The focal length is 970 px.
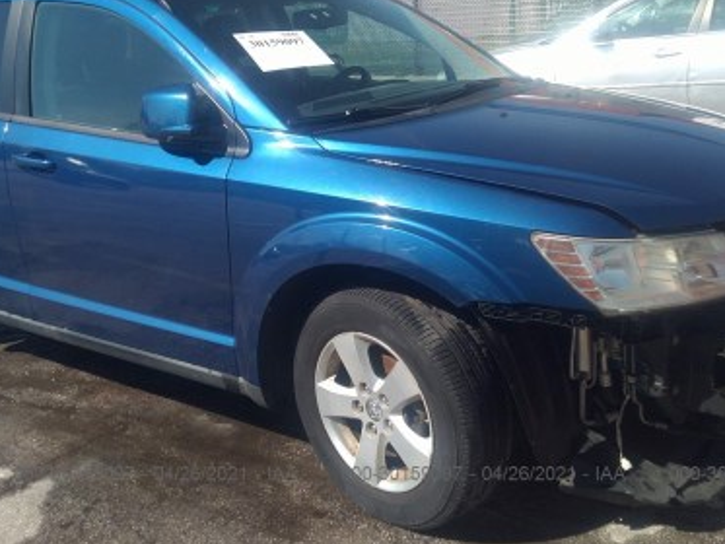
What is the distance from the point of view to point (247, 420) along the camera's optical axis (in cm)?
404

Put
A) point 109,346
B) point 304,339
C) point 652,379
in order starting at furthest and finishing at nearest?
point 109,346
point 304,339
point 652,379

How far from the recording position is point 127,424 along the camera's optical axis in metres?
4.06

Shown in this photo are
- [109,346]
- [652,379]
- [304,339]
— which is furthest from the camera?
[109,346]

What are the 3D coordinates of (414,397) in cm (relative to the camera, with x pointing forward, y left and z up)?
(299, -16, -38)

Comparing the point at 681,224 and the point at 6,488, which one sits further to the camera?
the point at 6,488

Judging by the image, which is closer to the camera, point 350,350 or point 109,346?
point 350,350

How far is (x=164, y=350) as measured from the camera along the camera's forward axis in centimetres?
365

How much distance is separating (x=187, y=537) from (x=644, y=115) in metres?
2.18

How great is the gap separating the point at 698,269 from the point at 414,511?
1133mm

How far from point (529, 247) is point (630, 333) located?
354mm

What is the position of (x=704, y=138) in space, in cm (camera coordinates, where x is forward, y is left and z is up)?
(328, -115, 45)

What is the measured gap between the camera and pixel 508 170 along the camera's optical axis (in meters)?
2.87

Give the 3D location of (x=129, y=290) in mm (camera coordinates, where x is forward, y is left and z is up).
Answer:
(3655, 889, -70)

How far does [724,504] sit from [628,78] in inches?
220

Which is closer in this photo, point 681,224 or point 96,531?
point 681,224

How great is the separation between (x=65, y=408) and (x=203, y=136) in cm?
164

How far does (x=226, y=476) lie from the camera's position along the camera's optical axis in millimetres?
3581

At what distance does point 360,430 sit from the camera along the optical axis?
3.24 meters

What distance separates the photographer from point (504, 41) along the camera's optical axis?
15.4 metres

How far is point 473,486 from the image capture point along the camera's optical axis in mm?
2902

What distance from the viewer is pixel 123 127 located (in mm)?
3609

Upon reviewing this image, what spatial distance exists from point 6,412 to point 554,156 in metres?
2.69
